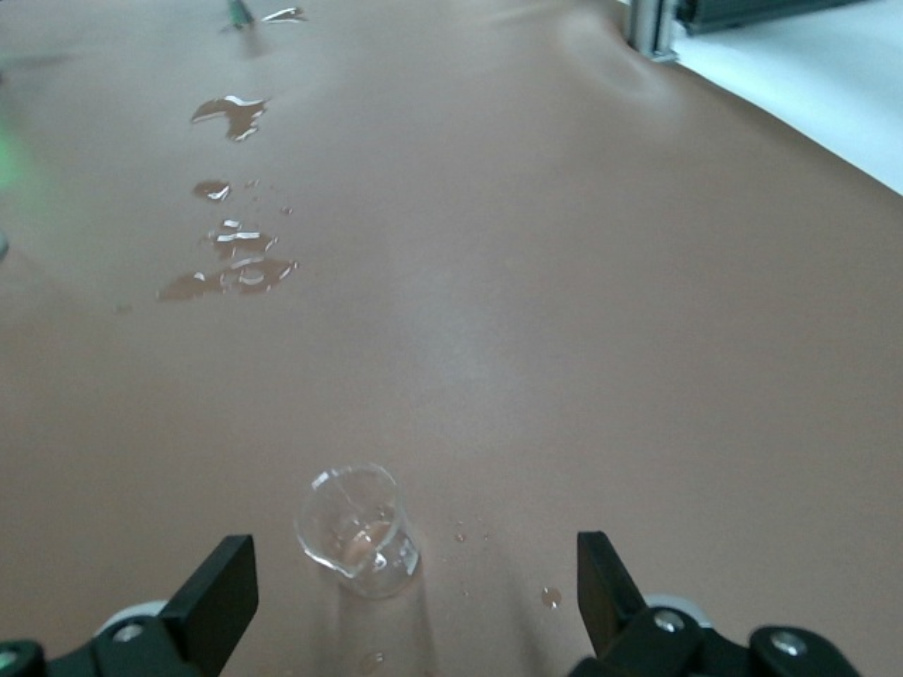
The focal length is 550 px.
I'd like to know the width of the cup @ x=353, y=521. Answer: 6.0 cm
